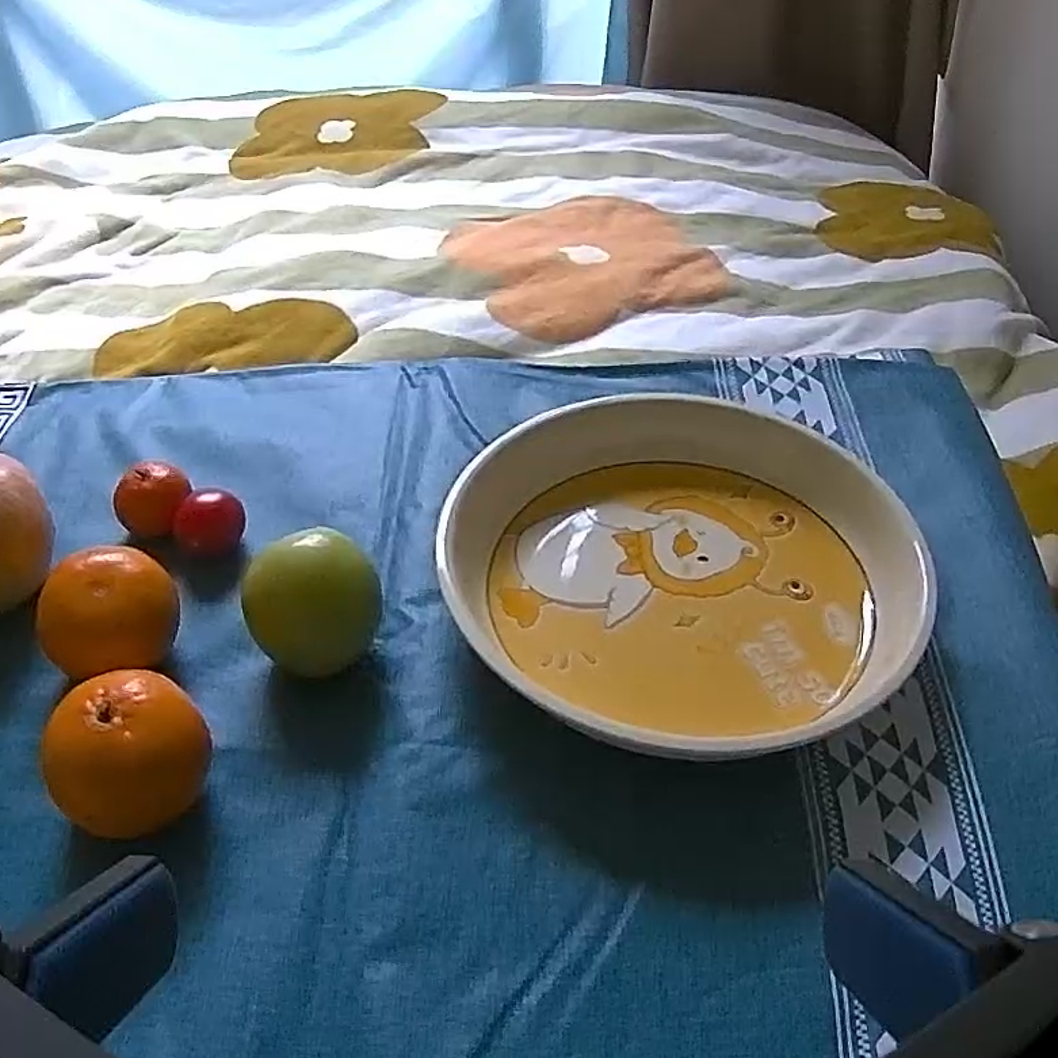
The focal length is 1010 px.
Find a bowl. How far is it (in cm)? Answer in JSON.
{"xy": [684, 575], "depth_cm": 41.8}
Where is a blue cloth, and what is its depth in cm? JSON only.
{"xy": [459, 917], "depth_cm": 32.1}
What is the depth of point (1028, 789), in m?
0.340
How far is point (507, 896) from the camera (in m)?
0.327
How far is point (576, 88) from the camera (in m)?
1.268
